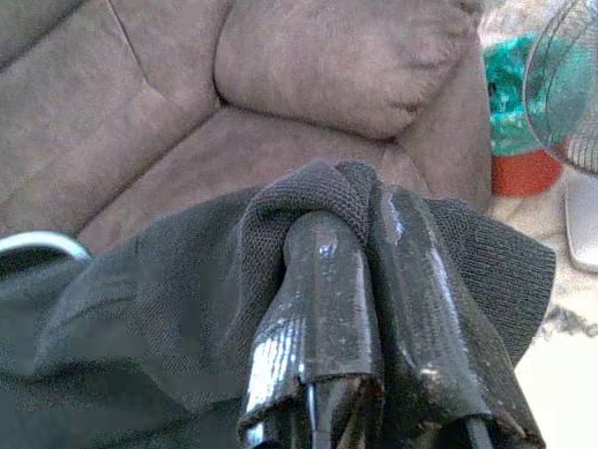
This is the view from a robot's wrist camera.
| nearer to lens (the spot at pixel <388, 332> / the spot at pixel <137, 216>) | The spot at pixel <388, 332>. |
| estimated 3D distance, the spot at pixel <2, 6> to the spot at pixel <351, 60> | 64.6 cm. |
| direct distance the spot at pixel <86, 103>–the spot at pixel <68, 193> | 17.6 cm. |
| range to the spot at pixel <487, 204> | 98.7 cm. |
| the spot at pixel <86, 103> z-depth | 91.3 cm. |
| sensor-to-spot at pixel <68, 193> distance | 90.6 cm. |
| the spot at pixel <2, 6> z distance from camera | 86.2 cm. |
